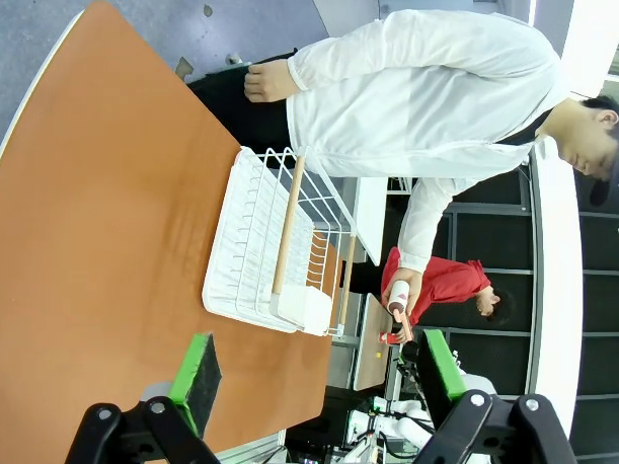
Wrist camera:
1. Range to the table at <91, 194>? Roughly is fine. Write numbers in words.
fifteen inches
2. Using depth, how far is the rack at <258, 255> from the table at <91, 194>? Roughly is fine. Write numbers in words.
sixteen inches
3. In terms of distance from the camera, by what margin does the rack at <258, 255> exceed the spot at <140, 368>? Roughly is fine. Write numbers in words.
twelve inches
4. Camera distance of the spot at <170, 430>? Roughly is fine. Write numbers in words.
three inches
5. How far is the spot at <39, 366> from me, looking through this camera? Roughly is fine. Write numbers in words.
twelve inches
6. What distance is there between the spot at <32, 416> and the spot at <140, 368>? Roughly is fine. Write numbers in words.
seven inches
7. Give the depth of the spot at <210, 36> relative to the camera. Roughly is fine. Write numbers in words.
sixty-five inches
